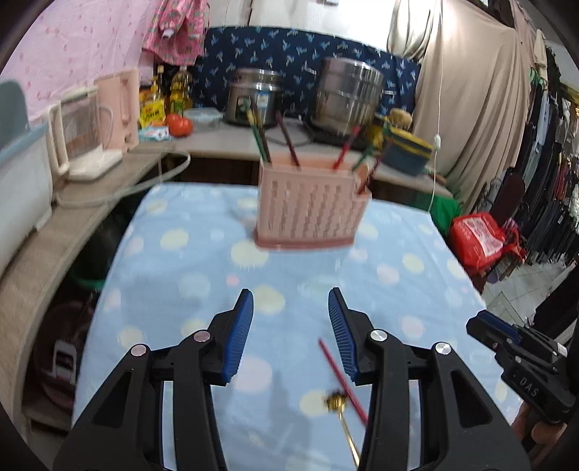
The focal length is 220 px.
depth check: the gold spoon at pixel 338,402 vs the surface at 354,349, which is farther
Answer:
gold spoon at pixel 338,402
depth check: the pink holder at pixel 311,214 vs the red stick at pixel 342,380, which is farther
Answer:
pink holder
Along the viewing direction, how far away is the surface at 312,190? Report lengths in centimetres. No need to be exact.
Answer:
31
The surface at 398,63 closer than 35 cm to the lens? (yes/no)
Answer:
No
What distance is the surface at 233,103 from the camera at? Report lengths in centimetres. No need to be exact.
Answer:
78
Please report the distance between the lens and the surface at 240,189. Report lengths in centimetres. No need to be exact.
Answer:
51
